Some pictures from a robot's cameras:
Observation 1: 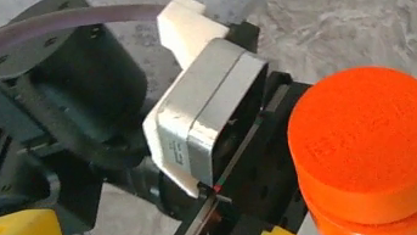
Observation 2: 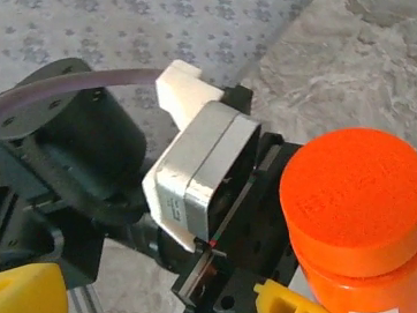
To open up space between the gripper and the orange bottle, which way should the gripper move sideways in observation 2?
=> left
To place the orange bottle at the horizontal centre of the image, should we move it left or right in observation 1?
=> left
